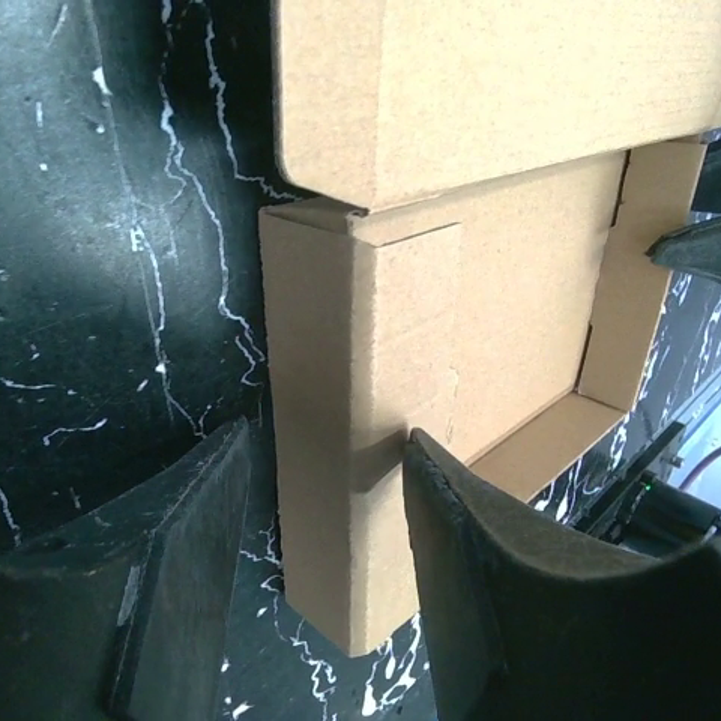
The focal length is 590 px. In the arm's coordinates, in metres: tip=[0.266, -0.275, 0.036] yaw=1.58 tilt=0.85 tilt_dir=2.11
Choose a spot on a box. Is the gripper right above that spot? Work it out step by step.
Box: at (469, 292)
Spot straight below the gripper: (323, 439)
Offset right in the image ≈ 0.082 m
Offset up in the image ≈ 0.013 m
Image right, in the arm's axes = (cos(yaw), sin(yaw)) = (cos(1.58), sin(1.58)) = (-0.009, 1.000)
Image up, in the arm's axes = (-sin(yaw), cos(yaw)) = (-1.000, -0.009)
Move = offset right × image right + offset up × image up = 0.082 × (-0.009, 1.000) + 0.013 × (-1.000, -0.009) = (-0.014, 0.082) m
Target = tip + move = (0.266, -0.275) + (-0.014, 0.082) = (0.252, -0.193) m
Length of the move = √((-0.014)² + 0.082²) = 0.083 m
Lined up (within 0.02 m)? 0.083 ≥ 0.02, so no
